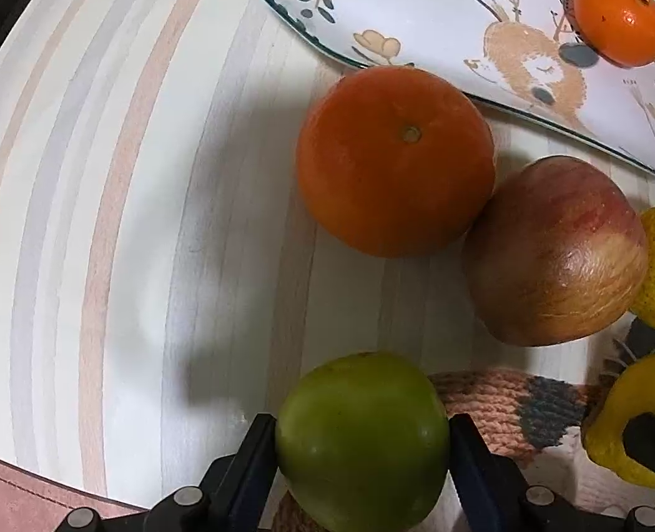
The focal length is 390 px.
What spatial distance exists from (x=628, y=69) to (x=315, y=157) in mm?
222

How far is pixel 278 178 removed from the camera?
0.146 meters

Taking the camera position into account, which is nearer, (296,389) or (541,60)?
(296,389)

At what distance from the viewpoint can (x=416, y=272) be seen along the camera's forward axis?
0.144 meters

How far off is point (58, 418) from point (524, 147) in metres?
0.241

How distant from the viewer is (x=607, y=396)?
122 millimetres

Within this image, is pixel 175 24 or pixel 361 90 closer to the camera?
pixel 361 90

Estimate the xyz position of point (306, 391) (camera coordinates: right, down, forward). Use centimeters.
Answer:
(-0.6, 3.4, 10.1)

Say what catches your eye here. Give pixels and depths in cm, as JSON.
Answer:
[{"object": "red-streaked apple", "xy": [555, 251], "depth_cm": 9.1}, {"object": "painted plate", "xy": [457, 31], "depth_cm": 15.5}, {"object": "smooth green apple", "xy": [361, 447], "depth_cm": 8.7}, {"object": "striped cloth", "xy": [107, 208], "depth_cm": 14.1}]

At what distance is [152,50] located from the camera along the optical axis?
0.152 metres

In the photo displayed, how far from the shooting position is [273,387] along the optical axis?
13.6 cm

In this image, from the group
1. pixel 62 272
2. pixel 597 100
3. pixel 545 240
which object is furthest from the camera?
pixel 597 100

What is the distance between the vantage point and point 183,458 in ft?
0.424

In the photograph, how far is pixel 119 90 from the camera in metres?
0.149

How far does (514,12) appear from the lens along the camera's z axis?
0.161m

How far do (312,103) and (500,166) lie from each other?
0.085 meters

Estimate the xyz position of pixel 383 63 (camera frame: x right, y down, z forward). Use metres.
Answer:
(0.020, -0.082, 0.138)

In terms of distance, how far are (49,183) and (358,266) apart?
0.480 feet
